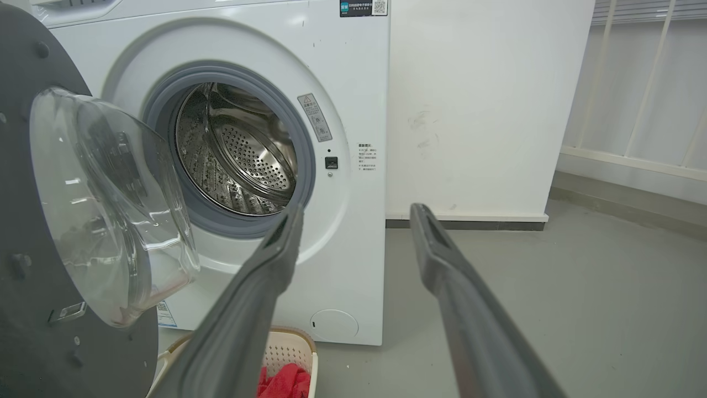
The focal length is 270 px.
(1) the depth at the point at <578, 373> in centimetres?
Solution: 59.7 centimeters
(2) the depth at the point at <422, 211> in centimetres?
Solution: 10.6 centimeters
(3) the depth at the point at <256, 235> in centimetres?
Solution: 57.0 centimeters
